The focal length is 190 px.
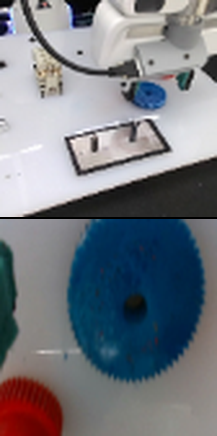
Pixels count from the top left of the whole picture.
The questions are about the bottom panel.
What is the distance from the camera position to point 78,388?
33.7cm

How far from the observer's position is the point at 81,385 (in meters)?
0.335

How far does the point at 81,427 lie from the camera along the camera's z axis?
0.369m

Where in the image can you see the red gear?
[24, 411]

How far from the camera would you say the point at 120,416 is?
35.1 centimetres

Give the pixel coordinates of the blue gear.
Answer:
[132, 300]

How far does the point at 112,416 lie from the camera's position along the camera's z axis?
1.157ft
